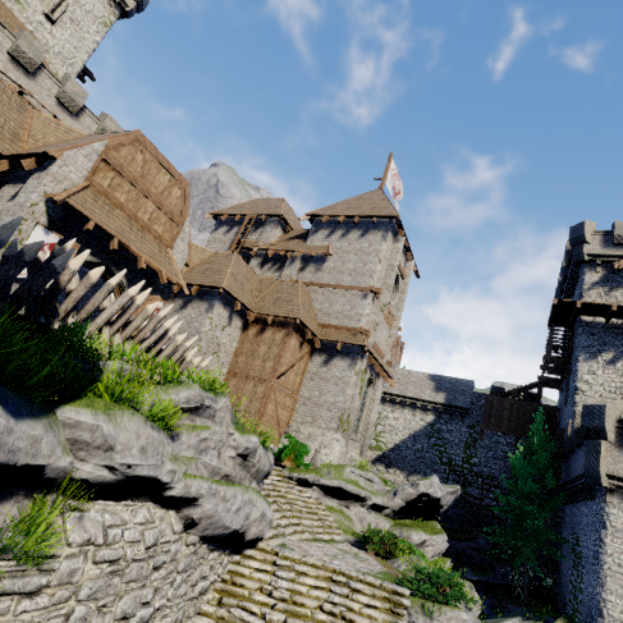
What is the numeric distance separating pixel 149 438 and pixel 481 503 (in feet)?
105

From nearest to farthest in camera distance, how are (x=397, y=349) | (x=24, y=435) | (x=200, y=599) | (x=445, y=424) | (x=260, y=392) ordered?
(x=24, y=435) → (x=200, y=599) → (x=260, y=392) → (x=445, y=424) → (x=397, y=349)

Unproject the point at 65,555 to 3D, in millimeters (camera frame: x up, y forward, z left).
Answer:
(-3682, 6518, 3658)

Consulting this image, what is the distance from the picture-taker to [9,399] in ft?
17.6

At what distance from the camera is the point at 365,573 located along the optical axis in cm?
1252

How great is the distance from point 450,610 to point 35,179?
1852 cm

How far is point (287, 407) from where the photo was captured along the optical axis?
2310 cm

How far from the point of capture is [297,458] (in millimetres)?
20187

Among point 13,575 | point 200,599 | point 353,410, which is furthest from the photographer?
point 353,410

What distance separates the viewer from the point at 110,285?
988 centimetres

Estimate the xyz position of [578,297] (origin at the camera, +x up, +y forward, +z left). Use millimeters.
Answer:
(1035, 28493, -19754)

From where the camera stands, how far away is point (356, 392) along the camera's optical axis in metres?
23.4

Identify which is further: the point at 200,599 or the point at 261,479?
the point at 261,479

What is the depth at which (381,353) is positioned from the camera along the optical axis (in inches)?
1068

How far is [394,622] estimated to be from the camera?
10587 millimetres

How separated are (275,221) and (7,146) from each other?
683 inches

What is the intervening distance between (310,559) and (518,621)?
15268 millimetres

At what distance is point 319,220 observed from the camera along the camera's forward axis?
1160 inches

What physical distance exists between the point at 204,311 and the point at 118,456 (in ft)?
48.6

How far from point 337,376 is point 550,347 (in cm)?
1724

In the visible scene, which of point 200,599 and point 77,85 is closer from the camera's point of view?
point 200,599

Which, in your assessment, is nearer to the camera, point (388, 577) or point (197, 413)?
point (197, 413)

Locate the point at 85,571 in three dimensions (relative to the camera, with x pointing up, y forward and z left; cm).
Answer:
(-408, 677, 351)
